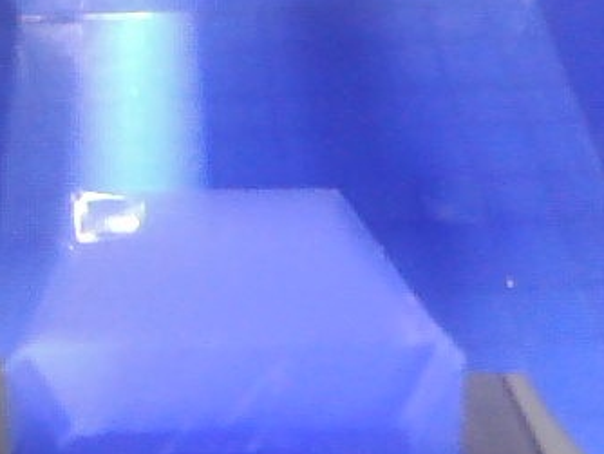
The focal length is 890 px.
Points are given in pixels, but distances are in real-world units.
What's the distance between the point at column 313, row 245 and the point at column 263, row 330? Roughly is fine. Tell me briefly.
About 0.02 m, straight-line.
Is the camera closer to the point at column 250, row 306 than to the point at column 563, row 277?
yes
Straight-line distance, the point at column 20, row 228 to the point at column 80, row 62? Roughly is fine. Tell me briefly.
0.11 m or so.
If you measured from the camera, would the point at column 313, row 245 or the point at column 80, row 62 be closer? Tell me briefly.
The point at column 313, row 245 is closer.
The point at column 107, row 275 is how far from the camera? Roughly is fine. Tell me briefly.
Roughly 0.10 m from the viewpoint.
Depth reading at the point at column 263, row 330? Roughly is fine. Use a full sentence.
The camera is 0.09 m from the point at column 263, row 330.
